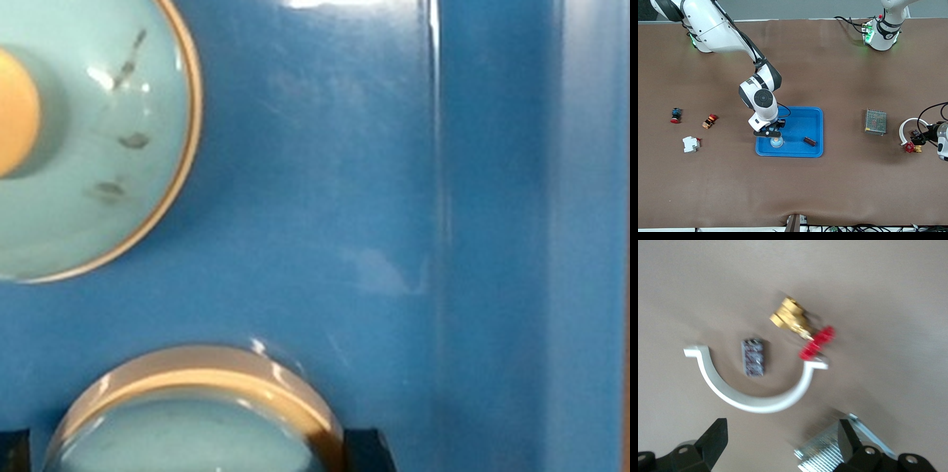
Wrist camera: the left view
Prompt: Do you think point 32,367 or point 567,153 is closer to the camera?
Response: Point 567,153.

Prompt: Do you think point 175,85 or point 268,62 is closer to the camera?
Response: Point 175,85.

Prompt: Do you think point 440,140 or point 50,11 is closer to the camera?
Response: Point 50,11.

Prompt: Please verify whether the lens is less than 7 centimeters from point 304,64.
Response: Nope.

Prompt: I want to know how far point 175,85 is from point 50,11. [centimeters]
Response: 2.2 centimeters.

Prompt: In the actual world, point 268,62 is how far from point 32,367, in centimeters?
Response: 7.6 centimeters.

